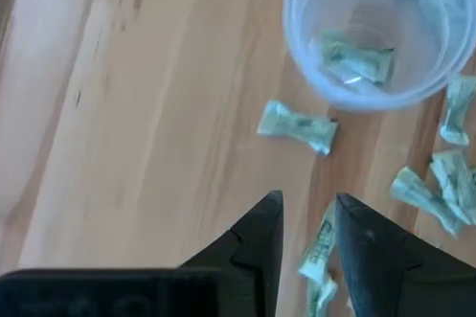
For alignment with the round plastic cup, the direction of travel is right.
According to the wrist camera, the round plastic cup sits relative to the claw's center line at 70 mm up.
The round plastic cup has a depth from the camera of 251 mm.
